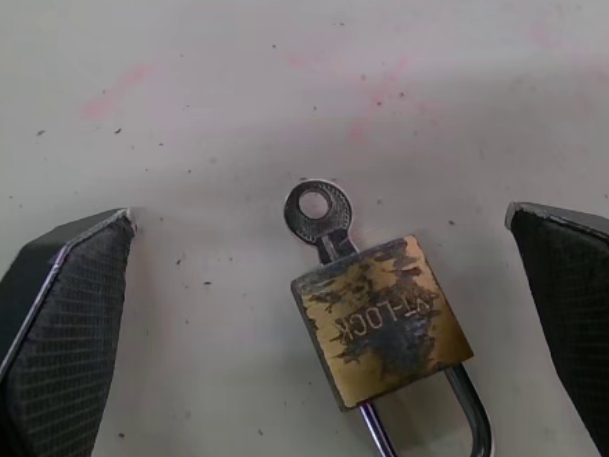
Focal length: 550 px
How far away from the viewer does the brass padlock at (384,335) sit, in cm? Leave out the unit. 8.8
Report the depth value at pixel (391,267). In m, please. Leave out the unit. 0.092
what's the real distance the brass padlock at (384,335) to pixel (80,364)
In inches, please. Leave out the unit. 1.8
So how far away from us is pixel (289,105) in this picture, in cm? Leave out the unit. 12.0
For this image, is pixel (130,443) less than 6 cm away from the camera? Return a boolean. false
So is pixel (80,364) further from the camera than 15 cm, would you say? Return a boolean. false
